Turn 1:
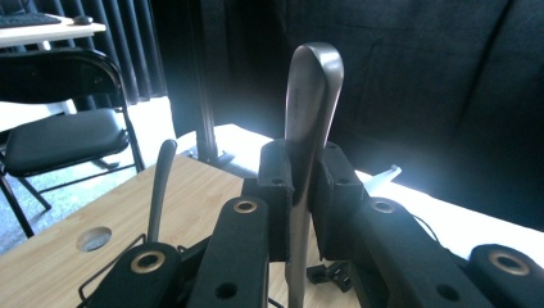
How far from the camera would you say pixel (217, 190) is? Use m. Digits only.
0.537
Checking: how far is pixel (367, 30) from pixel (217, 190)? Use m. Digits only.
0.857
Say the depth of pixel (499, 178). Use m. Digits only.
1.005
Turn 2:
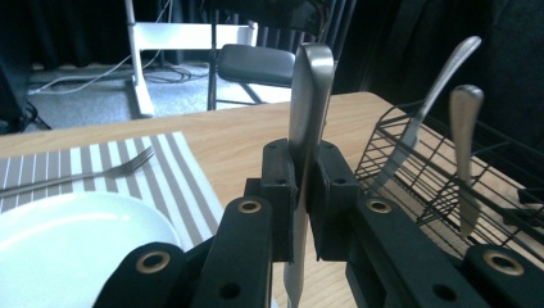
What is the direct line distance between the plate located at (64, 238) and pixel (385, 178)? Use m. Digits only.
0.362
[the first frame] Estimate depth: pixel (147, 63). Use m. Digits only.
2.280
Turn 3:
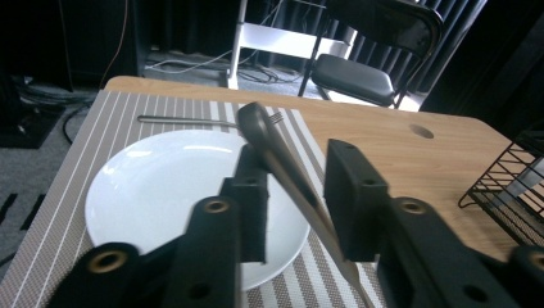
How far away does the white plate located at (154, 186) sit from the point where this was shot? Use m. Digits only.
0.276
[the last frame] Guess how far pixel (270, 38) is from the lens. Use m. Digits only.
1.819
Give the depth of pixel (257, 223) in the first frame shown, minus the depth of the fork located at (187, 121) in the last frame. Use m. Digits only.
-0.308
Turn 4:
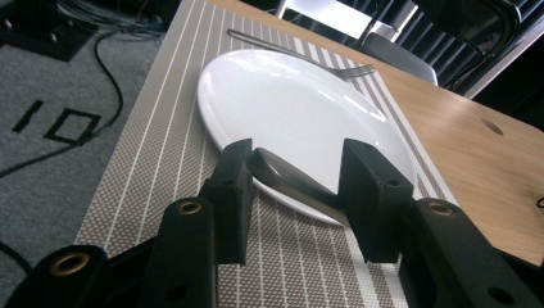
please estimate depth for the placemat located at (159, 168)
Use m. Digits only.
0.168
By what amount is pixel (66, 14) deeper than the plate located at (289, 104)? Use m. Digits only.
0.936
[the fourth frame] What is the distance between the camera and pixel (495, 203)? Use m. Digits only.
0.311
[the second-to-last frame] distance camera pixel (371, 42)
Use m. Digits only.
2.205
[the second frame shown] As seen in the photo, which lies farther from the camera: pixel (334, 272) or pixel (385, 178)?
pixel (385, 178)
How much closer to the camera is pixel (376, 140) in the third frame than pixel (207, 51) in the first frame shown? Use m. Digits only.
0.949
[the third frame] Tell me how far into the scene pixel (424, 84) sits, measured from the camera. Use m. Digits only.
2.439
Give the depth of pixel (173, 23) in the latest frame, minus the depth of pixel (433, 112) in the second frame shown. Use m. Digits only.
-1.123
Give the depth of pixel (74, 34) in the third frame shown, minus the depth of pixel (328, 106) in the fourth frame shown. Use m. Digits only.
0.994
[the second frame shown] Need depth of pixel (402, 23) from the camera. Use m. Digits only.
1.405
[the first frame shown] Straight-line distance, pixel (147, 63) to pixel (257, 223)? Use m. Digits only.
2.553
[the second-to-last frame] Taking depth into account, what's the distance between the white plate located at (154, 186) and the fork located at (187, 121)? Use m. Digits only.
0.124
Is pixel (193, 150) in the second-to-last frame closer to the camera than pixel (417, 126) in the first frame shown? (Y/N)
Y.
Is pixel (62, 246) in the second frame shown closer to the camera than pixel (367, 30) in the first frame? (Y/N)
Y.
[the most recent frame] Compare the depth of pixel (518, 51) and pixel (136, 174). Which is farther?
pixel (518, 51)
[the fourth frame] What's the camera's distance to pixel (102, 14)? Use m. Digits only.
1.335
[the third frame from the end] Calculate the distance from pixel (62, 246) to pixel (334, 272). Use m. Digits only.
0.272
